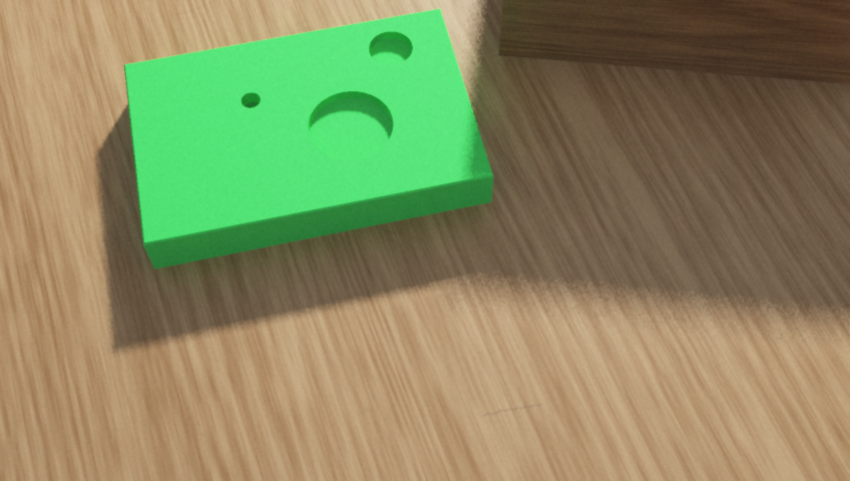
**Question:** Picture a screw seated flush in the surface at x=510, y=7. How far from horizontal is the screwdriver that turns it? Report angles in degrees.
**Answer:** 0

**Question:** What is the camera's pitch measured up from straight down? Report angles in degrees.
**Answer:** 31

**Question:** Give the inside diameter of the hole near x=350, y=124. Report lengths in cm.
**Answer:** 2.5

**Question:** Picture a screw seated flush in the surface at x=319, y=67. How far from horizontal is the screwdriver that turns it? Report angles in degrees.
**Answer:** 90

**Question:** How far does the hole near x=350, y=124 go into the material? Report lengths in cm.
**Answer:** 0.3

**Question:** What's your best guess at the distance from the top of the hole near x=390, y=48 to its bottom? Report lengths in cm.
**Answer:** 0.3

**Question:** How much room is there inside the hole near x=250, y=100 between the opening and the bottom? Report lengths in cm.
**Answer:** 0.5

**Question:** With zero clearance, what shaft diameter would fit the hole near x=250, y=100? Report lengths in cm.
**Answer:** 0.6

